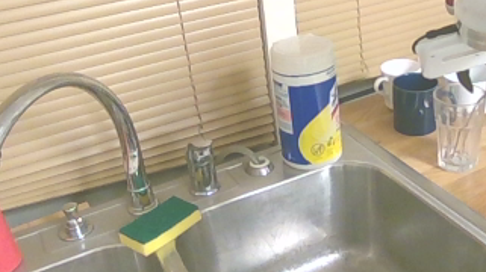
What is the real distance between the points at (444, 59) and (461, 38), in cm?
4.8
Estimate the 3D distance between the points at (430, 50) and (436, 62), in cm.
3.0
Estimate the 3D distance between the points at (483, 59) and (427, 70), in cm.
8.0
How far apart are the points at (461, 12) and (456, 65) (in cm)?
11.8
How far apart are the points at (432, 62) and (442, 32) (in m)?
0.051
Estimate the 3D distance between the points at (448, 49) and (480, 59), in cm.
6.5
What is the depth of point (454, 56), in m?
0.831
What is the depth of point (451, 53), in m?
0.818
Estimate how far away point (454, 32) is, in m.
0.797
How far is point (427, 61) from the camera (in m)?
0.825
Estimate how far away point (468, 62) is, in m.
0.845
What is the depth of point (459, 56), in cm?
83.1
